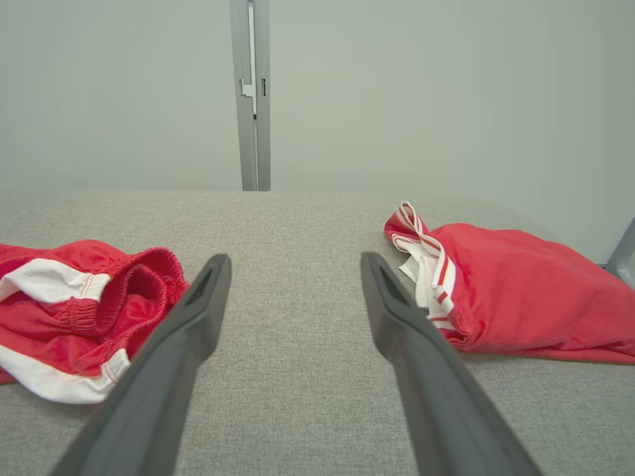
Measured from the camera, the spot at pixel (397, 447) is 19.7cm away.
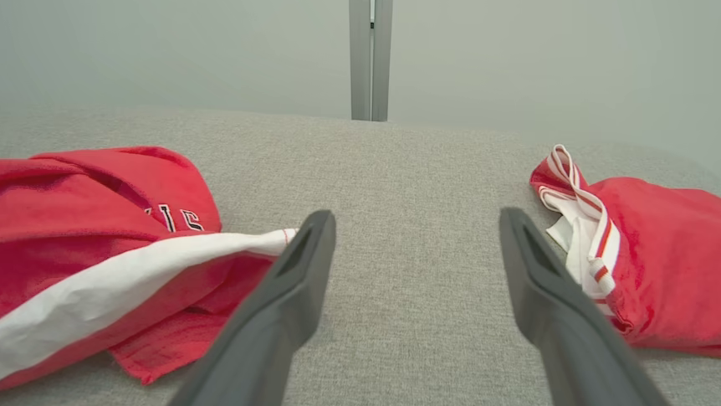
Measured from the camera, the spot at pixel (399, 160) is 39.2cm away.
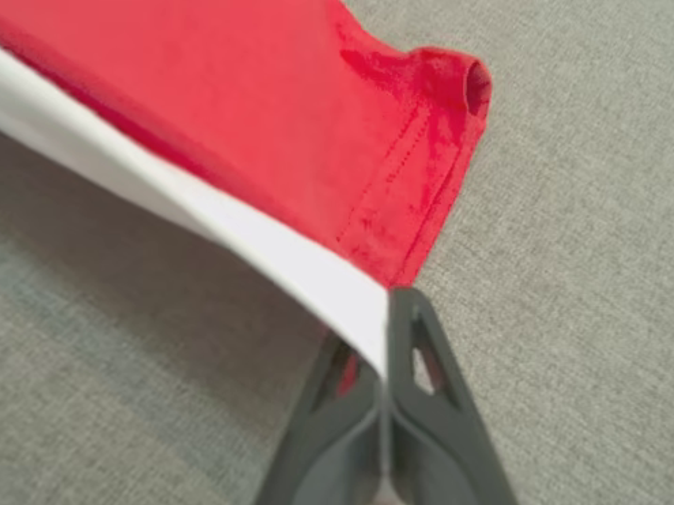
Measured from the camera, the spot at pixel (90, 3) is 17.6cm away.
